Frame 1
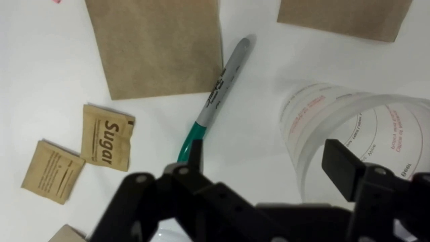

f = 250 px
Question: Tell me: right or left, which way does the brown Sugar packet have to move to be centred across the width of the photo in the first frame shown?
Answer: right

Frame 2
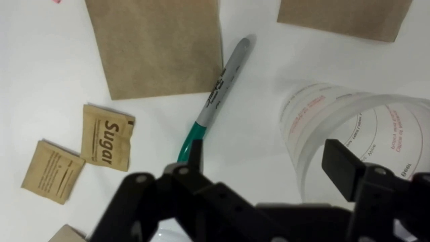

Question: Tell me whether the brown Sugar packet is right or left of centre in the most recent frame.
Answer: left

